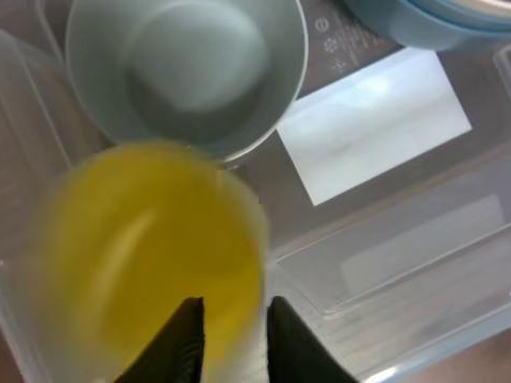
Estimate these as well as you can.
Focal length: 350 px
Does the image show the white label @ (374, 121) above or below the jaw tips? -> above
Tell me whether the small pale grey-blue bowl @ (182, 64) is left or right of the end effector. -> left
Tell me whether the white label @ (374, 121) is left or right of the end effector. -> right
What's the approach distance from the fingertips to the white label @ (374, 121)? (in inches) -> 6.4in
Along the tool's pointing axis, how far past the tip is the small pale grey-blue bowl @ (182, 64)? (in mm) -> 161mm
